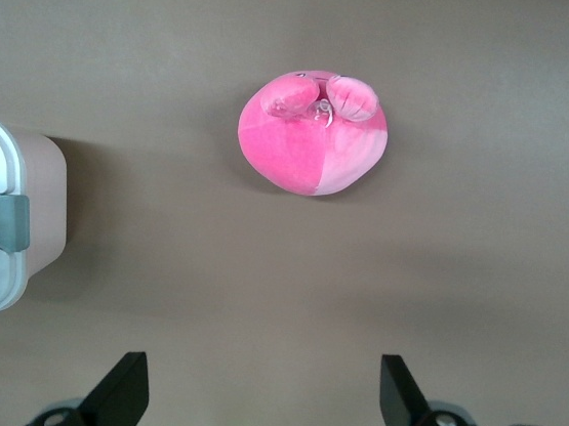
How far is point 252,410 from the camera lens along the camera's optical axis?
0.662 metres

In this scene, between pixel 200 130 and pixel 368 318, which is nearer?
pixel 200 130

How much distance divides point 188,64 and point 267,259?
0.305 meters

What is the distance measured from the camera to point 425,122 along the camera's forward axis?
563 mm

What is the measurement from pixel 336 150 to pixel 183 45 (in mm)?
285

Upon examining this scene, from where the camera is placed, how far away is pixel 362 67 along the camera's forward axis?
0.553m

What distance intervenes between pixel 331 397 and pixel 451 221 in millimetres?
348

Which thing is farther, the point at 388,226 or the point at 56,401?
the point at 56,401

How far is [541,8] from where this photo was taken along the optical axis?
529mm

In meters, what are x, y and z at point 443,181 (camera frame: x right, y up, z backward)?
(0.234, 0.046, -0.578)

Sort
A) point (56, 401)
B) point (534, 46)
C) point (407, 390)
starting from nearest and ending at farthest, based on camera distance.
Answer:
1. point (407, 390)
2. point (534, 46)
3. point (56, 401)

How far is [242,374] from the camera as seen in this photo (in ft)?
2.132

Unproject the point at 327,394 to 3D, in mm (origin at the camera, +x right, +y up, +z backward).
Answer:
(72, -303, -651)

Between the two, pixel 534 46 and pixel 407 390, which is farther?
pixel 534 46

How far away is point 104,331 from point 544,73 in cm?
77.0

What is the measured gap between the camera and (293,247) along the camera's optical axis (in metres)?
0.606

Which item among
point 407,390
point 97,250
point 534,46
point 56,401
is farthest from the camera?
point 56,401

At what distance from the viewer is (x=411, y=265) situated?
603mm

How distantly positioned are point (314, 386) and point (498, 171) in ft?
1.459

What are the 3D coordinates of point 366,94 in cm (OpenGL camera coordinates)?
(7.9, 11.3, -37.9)

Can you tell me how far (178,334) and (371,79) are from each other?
0.490 m

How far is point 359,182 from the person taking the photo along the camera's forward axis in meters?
0.584

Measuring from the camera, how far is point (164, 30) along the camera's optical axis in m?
0.555
